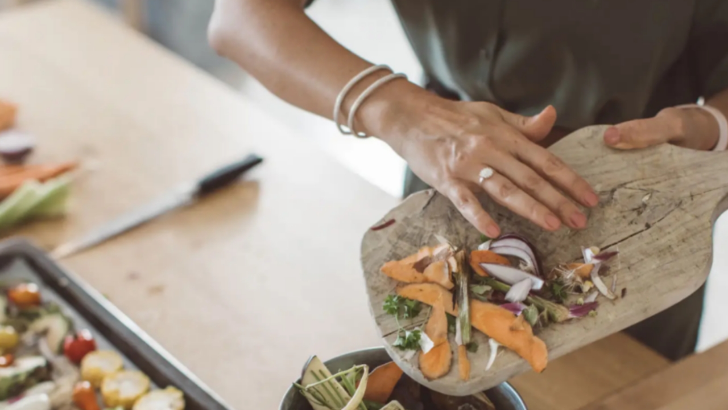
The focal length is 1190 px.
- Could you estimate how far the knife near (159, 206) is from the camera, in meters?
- approximately 1.252 m
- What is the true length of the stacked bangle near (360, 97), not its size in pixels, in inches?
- approximately 2.7 in
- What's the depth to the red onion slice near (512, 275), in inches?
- approximately 36.9 in
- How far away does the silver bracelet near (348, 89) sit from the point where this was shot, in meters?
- approximately 1.030 m
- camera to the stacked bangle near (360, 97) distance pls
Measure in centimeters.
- approximately 102.4 cm
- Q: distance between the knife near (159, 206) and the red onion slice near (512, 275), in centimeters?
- approximately 46.1 cm
